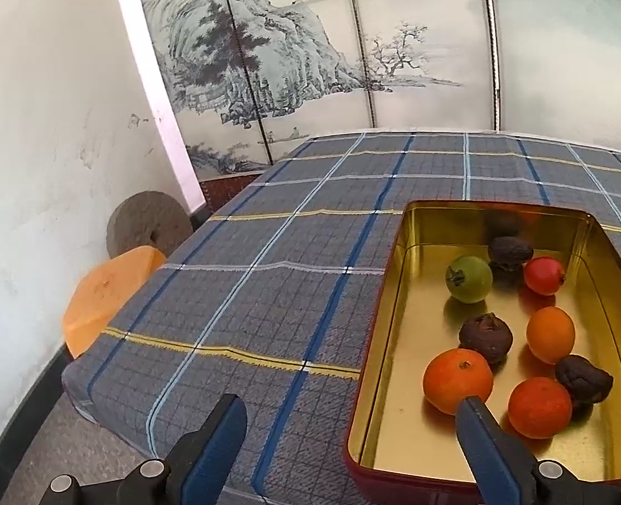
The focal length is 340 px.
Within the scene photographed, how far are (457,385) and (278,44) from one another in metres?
1.35

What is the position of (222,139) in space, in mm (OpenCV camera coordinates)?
(-416, -540, 1526)

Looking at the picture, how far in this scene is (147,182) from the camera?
1.56 m

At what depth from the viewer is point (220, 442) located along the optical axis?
0.09 m

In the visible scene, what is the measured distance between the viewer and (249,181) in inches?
63.36

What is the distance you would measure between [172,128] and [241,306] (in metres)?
1.59

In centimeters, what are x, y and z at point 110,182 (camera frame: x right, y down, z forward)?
(-92.8, -35.5, 138.1)

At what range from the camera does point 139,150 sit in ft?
4.93

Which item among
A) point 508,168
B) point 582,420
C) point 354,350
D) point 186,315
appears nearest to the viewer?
point 582,420

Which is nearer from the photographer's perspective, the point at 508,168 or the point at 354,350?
the point at 354,350

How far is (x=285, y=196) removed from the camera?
0.48 metres

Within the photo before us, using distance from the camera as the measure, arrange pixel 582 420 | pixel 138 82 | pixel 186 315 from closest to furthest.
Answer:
1. pixel 582 420
2. pixel 186 315
3. pixel 138 82

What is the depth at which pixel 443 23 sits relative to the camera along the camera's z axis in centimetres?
79.3

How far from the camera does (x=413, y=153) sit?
529mm

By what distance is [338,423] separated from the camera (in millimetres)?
184

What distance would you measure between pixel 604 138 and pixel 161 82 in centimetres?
179.4

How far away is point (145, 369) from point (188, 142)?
5.157 ft

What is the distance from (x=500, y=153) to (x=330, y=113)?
892 millimetres

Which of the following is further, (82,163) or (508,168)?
(82,163)

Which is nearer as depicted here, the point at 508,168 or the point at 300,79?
the point at 508,168

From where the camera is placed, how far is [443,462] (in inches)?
5.81

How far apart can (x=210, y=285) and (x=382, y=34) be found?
3.427ft

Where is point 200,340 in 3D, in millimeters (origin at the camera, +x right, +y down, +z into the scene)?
(-96, 71, 276)
